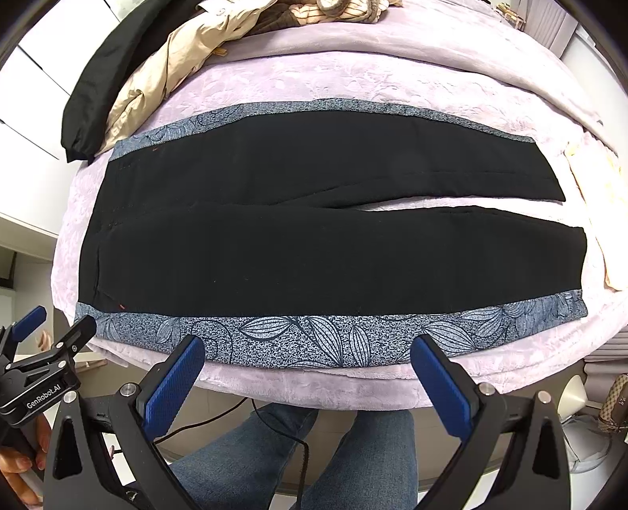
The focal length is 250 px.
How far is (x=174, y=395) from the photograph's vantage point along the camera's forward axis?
0.240 ft

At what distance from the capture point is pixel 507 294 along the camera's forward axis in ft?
0.704

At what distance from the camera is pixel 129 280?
0.263 m

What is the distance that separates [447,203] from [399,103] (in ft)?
0.583

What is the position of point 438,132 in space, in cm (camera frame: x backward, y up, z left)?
(-28.6, 17.8, -18.0)

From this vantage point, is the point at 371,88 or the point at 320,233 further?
the point at 371,88

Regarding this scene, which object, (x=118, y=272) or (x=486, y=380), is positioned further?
(x=118, y=272)

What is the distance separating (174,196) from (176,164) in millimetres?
56

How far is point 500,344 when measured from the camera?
20.4cm

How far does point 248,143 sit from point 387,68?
0.948 feet

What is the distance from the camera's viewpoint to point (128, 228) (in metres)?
0.283

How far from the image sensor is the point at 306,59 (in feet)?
1.155

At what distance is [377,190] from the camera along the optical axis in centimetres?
26.2

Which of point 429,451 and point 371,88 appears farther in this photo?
point 429,451

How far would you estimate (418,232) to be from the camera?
23.6cm

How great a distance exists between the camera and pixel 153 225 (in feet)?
0.911

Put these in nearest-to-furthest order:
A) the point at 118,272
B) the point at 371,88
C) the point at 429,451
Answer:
1. the point at 118,272
2. the point at 371,88
3. the point at 429,451

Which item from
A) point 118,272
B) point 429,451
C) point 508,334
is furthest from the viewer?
point 429,451

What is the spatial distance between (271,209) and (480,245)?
9.38 inches

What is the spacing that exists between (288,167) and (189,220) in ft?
0.447

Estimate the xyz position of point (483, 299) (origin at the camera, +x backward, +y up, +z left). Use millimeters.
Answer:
(-216, -46, -186)

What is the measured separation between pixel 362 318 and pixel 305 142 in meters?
0.219

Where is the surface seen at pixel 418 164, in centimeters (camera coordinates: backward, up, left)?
(-27.0, 11.4, -13.1)
